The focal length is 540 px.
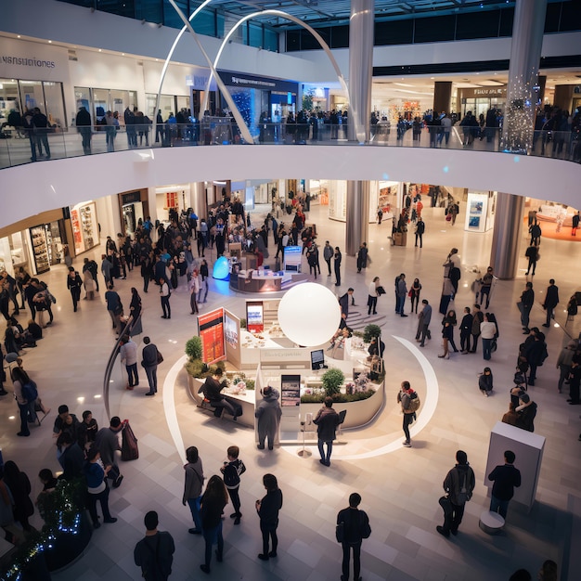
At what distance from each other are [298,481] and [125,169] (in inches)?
445

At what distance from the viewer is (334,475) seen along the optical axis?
30.0ft

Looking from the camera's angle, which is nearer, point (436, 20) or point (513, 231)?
point (513, 231)

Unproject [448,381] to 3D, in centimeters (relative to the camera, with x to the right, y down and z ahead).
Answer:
(361, 209, 1231)

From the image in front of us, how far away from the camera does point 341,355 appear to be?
12586 mm

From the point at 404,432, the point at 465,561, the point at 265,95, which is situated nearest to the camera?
the point at 465,561

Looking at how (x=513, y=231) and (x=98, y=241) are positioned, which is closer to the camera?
(x=513, y=231)

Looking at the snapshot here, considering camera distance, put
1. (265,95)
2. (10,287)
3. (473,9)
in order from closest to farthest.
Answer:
(10,287)
(473,9)
(265,95)

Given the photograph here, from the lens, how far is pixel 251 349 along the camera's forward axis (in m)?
12.0

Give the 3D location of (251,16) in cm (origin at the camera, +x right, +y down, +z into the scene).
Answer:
(-143, -1015, 1998)

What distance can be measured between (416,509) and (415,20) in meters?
27.6

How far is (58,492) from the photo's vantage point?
651 cm

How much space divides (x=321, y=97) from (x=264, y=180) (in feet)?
25.9

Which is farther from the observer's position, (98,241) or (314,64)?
(314,64)

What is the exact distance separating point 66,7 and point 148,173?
19.4 feet

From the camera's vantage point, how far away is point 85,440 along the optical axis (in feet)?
27.3

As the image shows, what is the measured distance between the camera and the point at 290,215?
34219mm

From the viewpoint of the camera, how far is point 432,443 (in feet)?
32.9

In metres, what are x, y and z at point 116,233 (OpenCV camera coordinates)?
(-7.70, -2.52, 23.88)

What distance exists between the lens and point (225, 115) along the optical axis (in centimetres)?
2241

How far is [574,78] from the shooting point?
1174 inches

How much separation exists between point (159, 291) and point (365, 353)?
8520mm

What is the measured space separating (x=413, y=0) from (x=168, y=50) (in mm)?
11765
